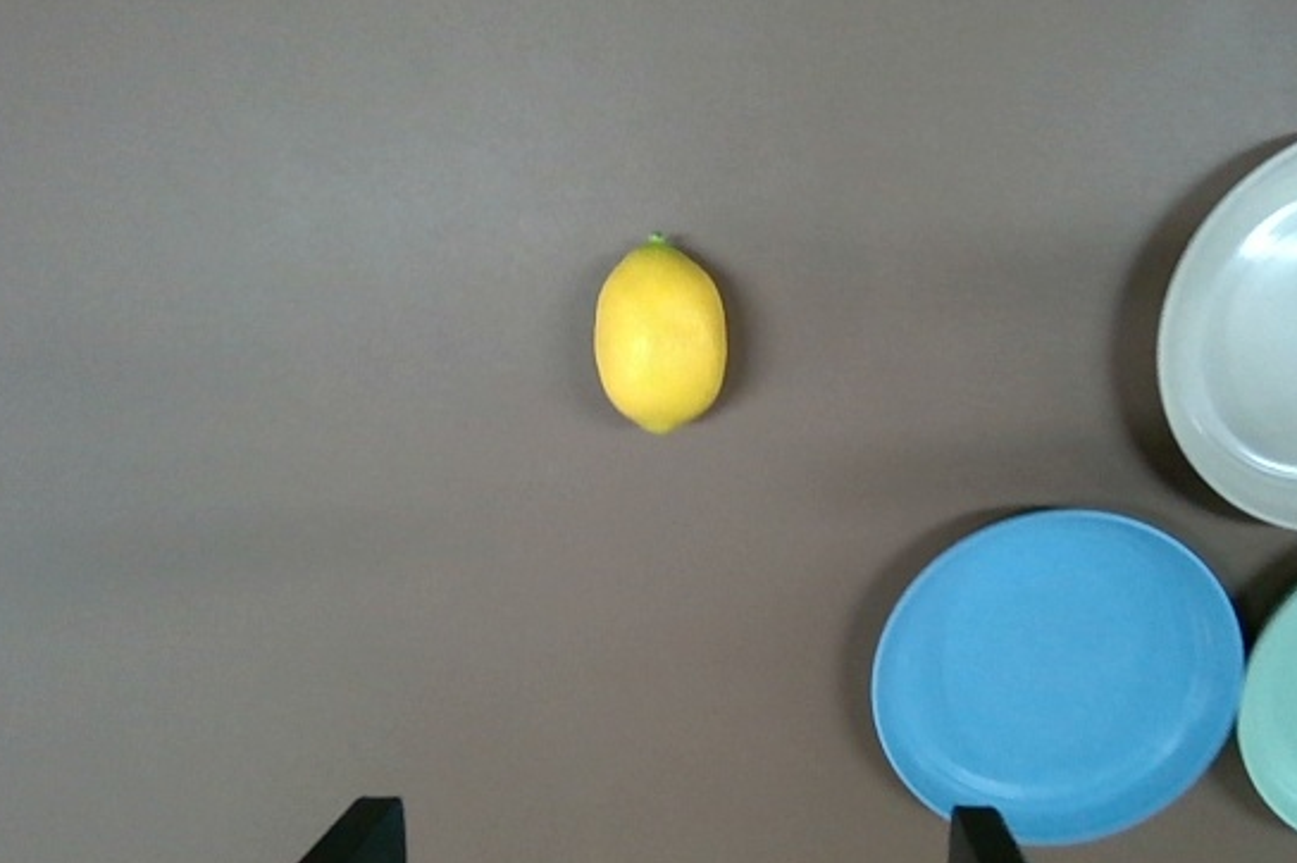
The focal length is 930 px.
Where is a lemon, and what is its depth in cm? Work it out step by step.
Position in the image: (659, 337)
Endpoints: (660, 234), (660, 432)
Apparent size = 432 − 234 = 198 px
Physical size ≈ 9.4 cm
Distance = focal length × physical size ÷ apparent size = 930 × 9.4 ÷ 198 = 44.2 cm
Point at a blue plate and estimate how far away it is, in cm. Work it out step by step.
Position in the image: (1059, 663)
Endpoints: (873, 677), (1240, 677)
Apparent size = 1240 − 873 = 367 px
Physical size ≈ 19.6 cm
Distance = focal length × physical size ÷ apparent size = 930 × 19.6 ÷ 367 = 49.7 cm
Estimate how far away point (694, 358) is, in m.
0.424
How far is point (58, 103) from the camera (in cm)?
45.7
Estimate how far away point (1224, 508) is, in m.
0.491
